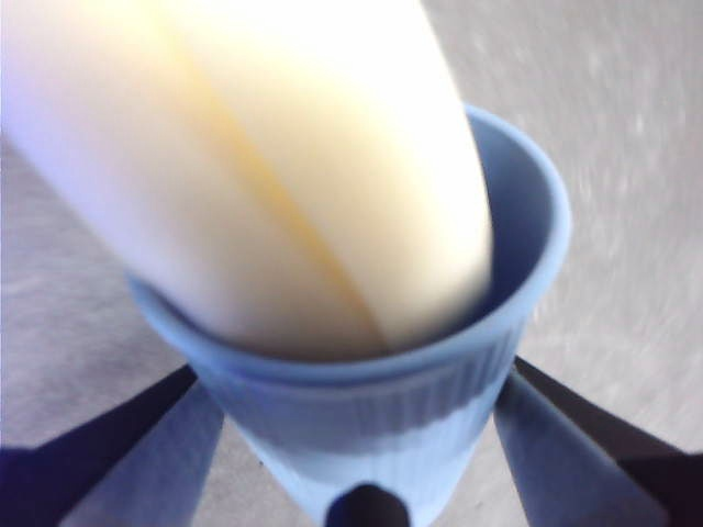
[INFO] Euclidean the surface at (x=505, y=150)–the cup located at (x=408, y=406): 6 cm
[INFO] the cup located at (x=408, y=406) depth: 7 cm
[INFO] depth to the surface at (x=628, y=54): 37 cm
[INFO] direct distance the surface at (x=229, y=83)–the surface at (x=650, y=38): 43 cm
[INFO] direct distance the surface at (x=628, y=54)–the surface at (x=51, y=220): 39 cm
